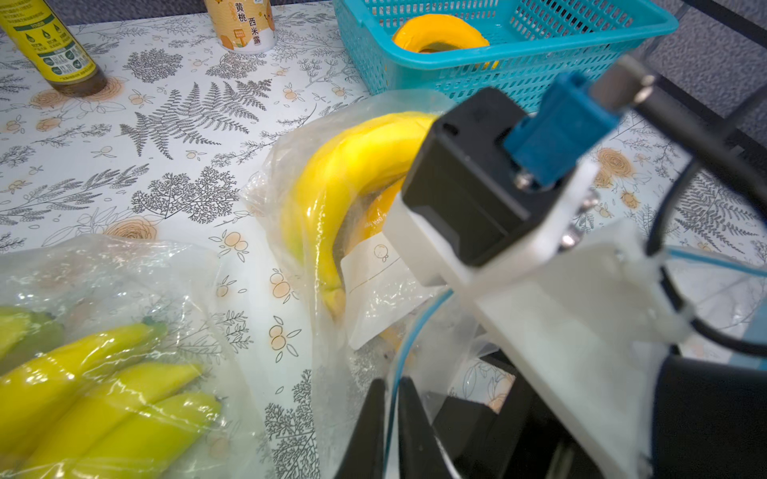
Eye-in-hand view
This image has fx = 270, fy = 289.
If the camera focused exactly on the bottle at (x=68, y=54), would the yellow banana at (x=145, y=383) be blurred because it lies behind the focus or in front of the focus?
A: behind the focus
B: in front of the focus
Answer:
B: in front of the focus
Which of the yellow banana or the bottle at (x=68, y=54) survives longer if the picture is cropped upward from its bottom?
A: the yellow banana
B: the bottle
Answer:
B: the bottle
If the gripper pushed the yellow banana sideways away from itself, which way would the yellow banana slide, left or right, from the camera's view?
A: left
B: right
Answer:
A: left
If y increases upward from the bottom of the image, is the y of the yellow banana minus the y of the bottle at (x=68, y=54) negative or positive?
A: negative
B: positive
Answer:
A: negative
Someone says the yellow banana is nearer to the camera than the bottle at (x=68, y=54). Are they right?
A: yes
B: no
Answer:
A: yes
